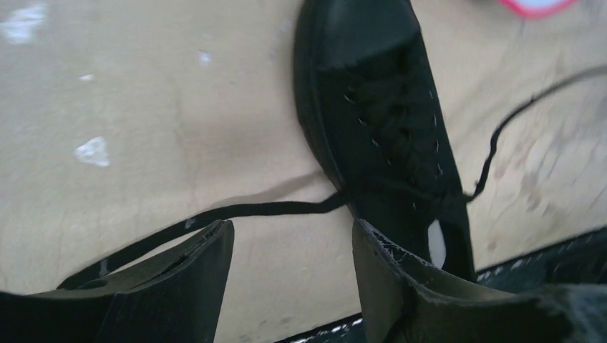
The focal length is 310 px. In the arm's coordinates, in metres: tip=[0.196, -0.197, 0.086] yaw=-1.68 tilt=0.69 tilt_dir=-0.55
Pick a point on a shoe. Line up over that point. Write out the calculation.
Shoe: at (371, 121)
Going straight down, the gripper lands at: (261, 188)
Offset right in the image ≈ 0.060 m
Offset up in the image ≈ 0.048 m
Image right, in the arm's axes = (cos(yaw), sin(yaw)) = (cos(-1.68), sin(-1.68)) = (-0.109, -0.994)
Image up, in the arm's axes = (-sin(yaw), cos(yaw)) = (0.994, -0.109)
Move = offset right × image right + offset up × image up = 0.060 × (-0.109, -0.994) + 0.048 × (0.994, -0.109) = (0.041, -0.065) m
Target = tip + move = (0.196, -0.197) + (0.041, -0.065) = (0.237, -0.262) m
Length of the move = √(0.041² + (-0.065)²) = 0.077 m
Lined up to begin with (within 0.02 m)? 0.077 ≥ 0.02, so no
